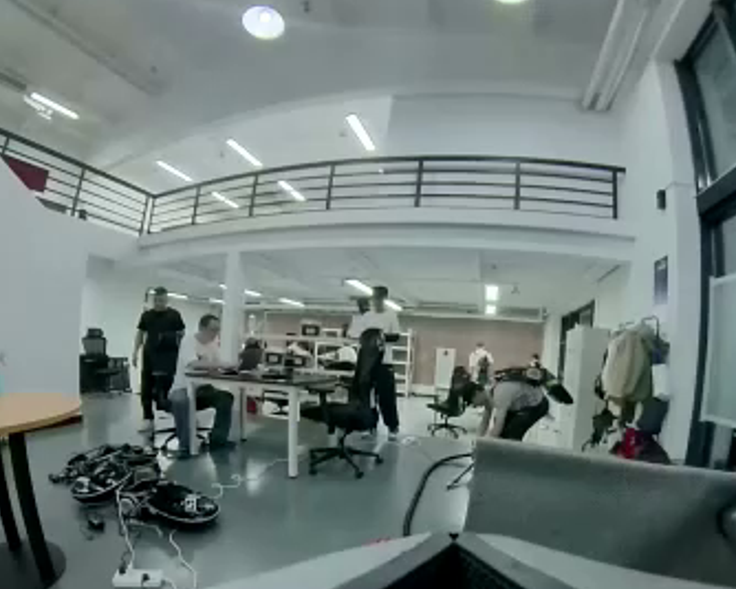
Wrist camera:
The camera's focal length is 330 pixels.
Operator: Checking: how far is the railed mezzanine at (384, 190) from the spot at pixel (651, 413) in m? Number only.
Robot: 4.21
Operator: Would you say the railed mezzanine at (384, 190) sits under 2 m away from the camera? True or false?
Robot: False.
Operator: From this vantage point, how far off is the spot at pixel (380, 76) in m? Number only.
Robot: 4.88
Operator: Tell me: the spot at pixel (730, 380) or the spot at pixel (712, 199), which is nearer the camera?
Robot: spot at pixel (730, 380)
